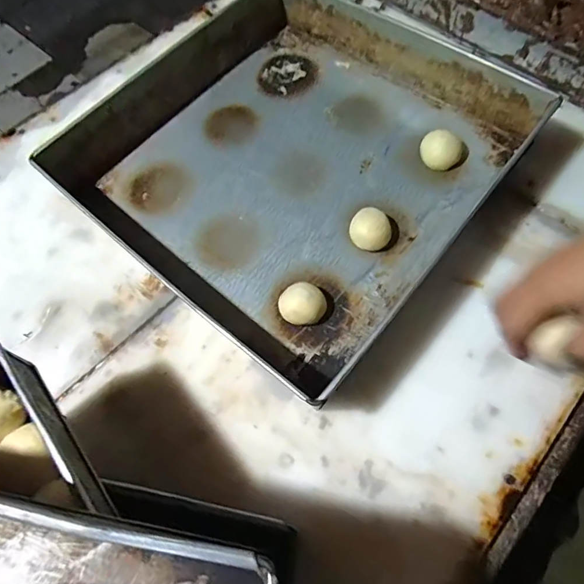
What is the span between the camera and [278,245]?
49.2 cm

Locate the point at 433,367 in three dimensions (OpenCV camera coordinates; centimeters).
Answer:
(13.7, 7.2, 42.0)

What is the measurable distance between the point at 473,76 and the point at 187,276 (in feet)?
1.318

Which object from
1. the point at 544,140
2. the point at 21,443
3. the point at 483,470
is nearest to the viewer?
the point at 21,443

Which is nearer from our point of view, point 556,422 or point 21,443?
point 21,443

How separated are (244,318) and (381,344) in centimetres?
14.2

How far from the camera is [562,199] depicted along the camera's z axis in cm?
49.6

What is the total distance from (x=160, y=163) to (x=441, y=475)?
1.543 feet

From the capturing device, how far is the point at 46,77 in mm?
2188

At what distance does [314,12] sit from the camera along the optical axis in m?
0.588

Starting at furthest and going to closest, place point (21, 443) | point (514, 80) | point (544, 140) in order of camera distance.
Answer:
point (544, 140) > point (514, 80) > point (21, 443)

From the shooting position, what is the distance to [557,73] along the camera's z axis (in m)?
0.540

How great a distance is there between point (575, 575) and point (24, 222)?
2.277 ft

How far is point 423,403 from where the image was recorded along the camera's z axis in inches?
16.08

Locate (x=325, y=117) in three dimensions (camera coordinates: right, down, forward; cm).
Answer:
(4.5, -23.0, 56.6)

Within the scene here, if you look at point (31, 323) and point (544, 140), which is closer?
point (31, 323)

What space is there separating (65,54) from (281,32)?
2.125 metres

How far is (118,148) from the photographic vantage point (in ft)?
1.804

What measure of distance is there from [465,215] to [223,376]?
0.315m

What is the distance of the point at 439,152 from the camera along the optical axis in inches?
19.27

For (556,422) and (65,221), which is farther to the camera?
(65,221)

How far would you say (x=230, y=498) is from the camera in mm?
393

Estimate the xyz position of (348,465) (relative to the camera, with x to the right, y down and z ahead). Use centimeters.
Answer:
(5.0, 15.5, 39.4)
